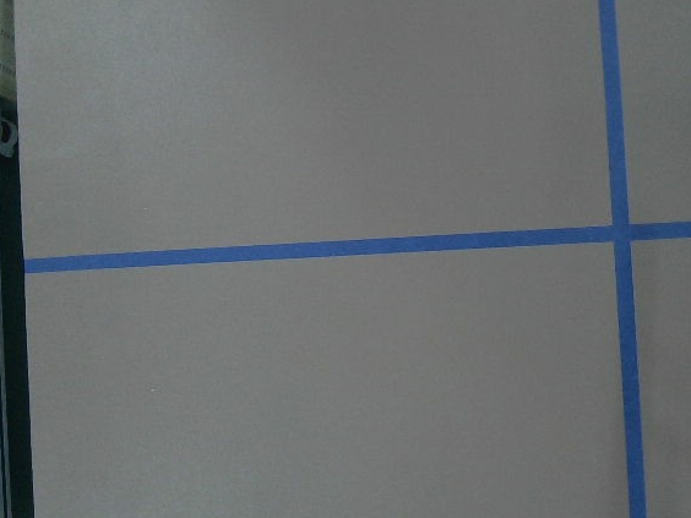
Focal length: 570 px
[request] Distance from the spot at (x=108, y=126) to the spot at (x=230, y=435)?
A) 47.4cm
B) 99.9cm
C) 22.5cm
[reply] C
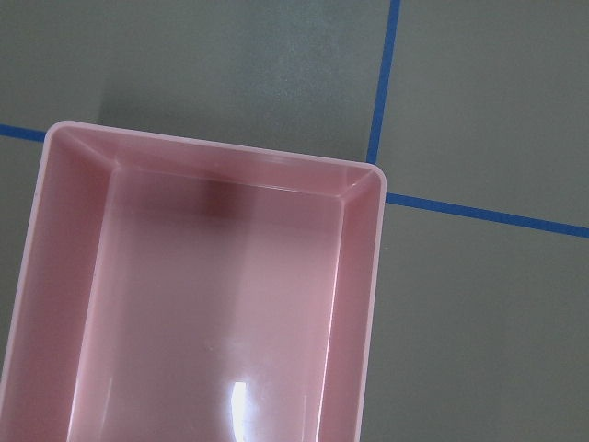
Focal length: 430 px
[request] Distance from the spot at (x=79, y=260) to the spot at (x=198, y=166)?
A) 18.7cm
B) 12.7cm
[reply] B
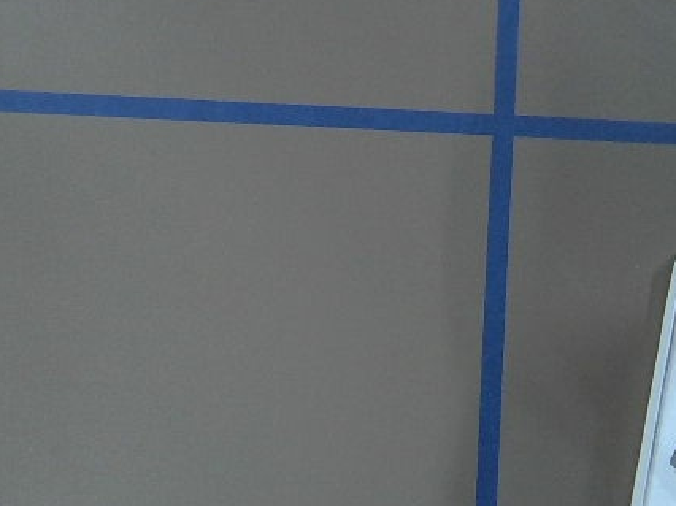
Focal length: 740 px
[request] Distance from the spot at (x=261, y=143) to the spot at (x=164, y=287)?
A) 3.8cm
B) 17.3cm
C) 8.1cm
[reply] C
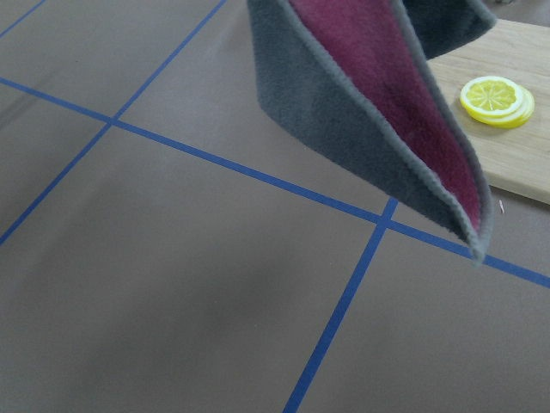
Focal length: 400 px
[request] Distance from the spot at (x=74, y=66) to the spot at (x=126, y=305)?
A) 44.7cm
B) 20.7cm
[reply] A
